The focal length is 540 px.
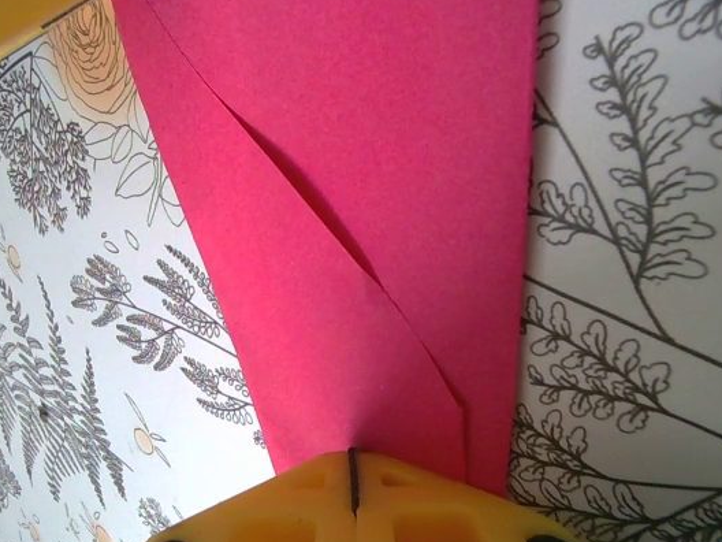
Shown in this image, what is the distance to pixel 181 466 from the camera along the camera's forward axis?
133mm

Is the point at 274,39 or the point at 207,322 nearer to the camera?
the point at 274,39

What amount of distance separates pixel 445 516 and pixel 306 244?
44 millimetres

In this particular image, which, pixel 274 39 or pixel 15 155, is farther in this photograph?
pixel 15 155

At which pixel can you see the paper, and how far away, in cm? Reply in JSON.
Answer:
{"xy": [360, 152], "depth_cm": 7.5}

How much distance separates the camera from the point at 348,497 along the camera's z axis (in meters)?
0.072

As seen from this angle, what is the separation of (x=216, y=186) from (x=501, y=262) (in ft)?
0.173

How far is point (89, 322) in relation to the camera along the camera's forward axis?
143mm

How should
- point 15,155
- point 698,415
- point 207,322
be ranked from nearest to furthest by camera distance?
point 698,415 → point 207,322 → point 15,155

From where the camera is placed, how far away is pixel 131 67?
0.100m

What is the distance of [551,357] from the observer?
0.067m

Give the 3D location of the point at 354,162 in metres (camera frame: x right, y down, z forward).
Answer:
(-0.001, -0.015, 0.076)

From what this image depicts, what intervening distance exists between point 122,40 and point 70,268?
0.224 feet

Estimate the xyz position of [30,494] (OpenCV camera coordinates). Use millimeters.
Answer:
(-140, 95, 220)

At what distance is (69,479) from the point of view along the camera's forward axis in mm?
185

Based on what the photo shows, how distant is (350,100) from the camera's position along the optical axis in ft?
0.241

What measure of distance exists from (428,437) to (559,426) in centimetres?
2.0

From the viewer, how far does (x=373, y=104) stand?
0.071 m
